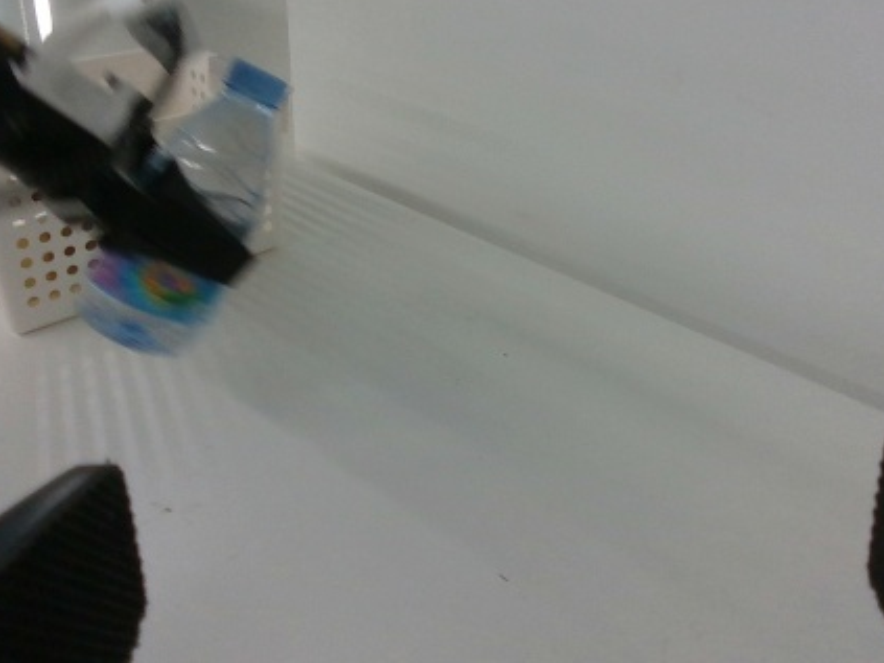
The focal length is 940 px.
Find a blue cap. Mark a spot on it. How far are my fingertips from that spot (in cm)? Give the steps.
Where the fingertips would meet: pixel (515, 546), depth ~ 11.9 cm
Blue cap: pixel (256, 84), depth ~ 46.9 cm
Ahead = object depth - fingertip depth = 46.9 - 11.9 = 35.0 cm
Right of the fingertips ~ -10.7 cm
Down from the fingertips ~ -13.5 cm
Distance = sqrt(ahead**2 + right**2 + down**2) = sqrt(35.0**2 + (-10.7)**2 + (-13.5)**2) = 39.0 cm
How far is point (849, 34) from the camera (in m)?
0.633
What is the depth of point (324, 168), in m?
1.055
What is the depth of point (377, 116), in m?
0.972
